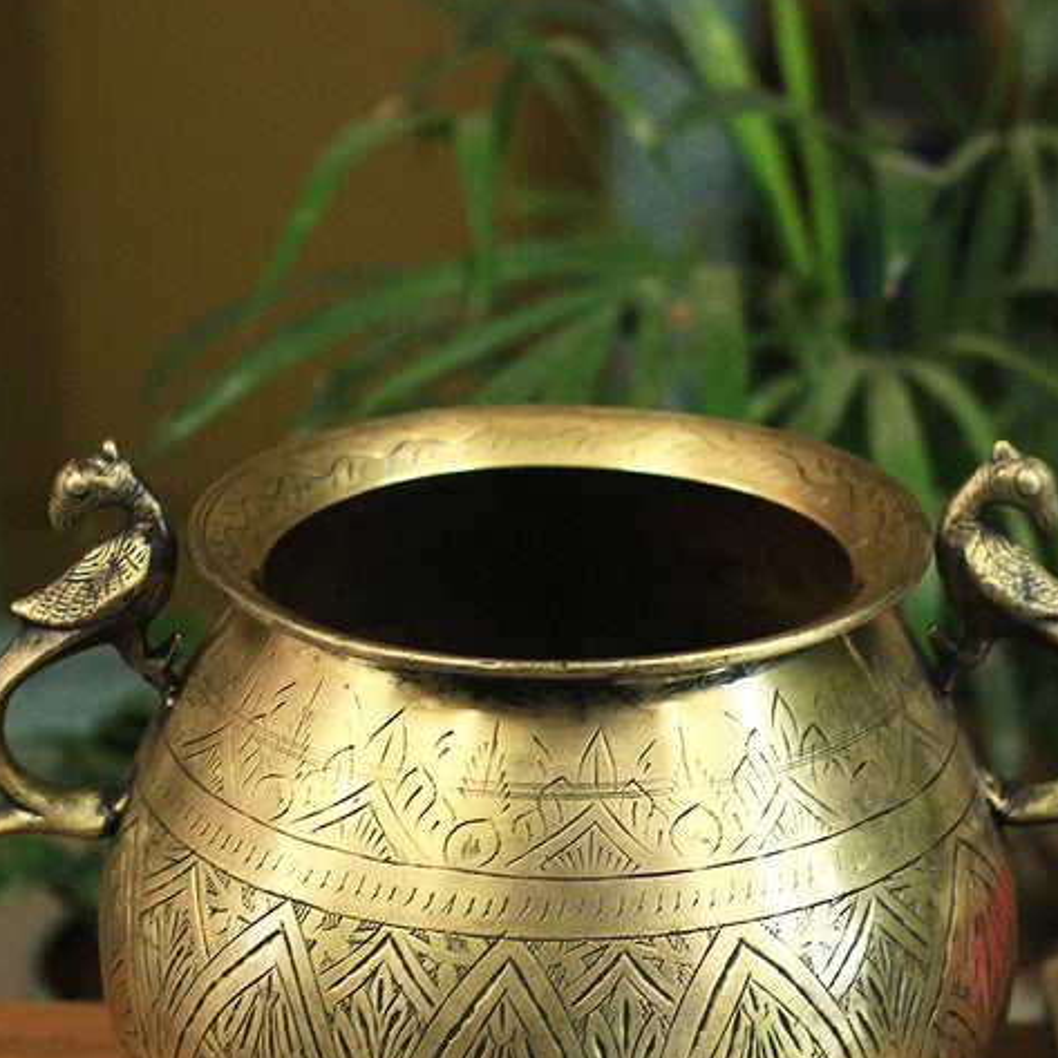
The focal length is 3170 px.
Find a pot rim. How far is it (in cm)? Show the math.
Position in the image: (564, 439)
Opposite edges: (195, 506), (927, 520)
Span in the image = sqrt((927 - 195)**2 + (520 - 506)**2) = 732 px
Actual span ~ 21.4 cm
Depth = focal length * actual span / span in the image = 3170 * 21.4 / 732 = 92.7 cm
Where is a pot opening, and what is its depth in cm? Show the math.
Position in the image: (555, 564)
Opposite edges: (265, 564), (851, 569)
Span in the image = sqrt((851 - 265)**2 + (569 - 564)**2) = 586 px
Actual span ~ 17.8 cm
Depth = focal length * actual span / span in the image = 3170 * 17.8 / 586 = 96.3 cm
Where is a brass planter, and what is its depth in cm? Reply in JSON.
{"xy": [555, 848], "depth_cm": 80.4}
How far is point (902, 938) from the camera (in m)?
0.835
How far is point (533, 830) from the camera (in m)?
0.806
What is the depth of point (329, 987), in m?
0.808
